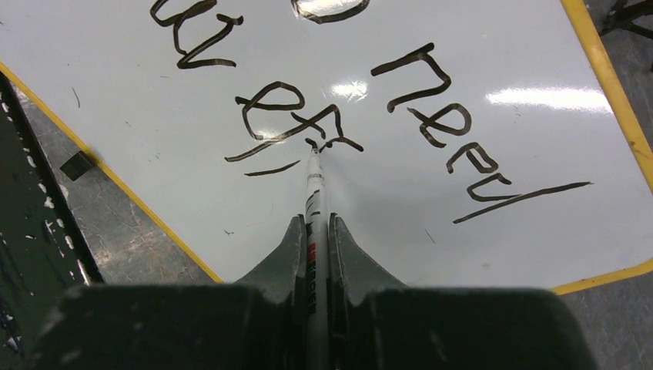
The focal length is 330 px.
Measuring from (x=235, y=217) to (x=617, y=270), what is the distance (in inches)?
9.17

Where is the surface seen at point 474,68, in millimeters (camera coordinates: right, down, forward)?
(69, -54, 152)

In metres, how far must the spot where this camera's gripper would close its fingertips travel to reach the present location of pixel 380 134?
0.062

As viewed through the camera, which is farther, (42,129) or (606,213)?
(42,129)

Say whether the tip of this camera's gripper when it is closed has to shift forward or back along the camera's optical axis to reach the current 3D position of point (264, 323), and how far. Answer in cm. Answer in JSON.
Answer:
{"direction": "back", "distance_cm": 11.0}

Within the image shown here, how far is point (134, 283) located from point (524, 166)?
29.8 centimetres

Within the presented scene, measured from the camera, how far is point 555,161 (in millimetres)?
163

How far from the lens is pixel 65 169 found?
236 mm

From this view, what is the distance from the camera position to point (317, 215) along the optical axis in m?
0.135

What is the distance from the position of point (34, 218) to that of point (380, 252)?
0.856 ft

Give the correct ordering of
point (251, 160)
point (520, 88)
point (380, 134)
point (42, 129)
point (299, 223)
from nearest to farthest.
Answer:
1. point (299, 223)
2. point (520, 88)
3. point (380, 134)
4. point (251, 160)
5. point (42, 129)

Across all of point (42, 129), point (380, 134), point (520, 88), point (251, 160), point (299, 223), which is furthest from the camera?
point (42, 129)

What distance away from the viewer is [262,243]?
0.789 feet

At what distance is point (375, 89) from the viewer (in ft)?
0.550

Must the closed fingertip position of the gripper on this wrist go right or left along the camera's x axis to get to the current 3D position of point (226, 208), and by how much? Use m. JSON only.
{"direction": "left", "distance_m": 0.067}

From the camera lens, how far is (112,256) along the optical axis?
0.889ft

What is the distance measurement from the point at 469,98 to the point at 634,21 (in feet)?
1.327

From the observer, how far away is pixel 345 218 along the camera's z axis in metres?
0.211

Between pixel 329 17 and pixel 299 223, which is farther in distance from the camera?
pixel 329 17

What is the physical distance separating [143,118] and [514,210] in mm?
228

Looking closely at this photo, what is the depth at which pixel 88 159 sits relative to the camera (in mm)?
235

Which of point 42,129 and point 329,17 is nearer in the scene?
point 329,17

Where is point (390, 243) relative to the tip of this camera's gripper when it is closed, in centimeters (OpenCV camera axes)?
(4.4, 2.0, 6.3)

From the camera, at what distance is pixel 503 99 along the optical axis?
6.11 inches

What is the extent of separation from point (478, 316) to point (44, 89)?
28.5 centimetres

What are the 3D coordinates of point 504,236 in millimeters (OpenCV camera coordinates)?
(103, 29, 190)

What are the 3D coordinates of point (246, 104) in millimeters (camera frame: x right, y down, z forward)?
(-44, -47, 189)
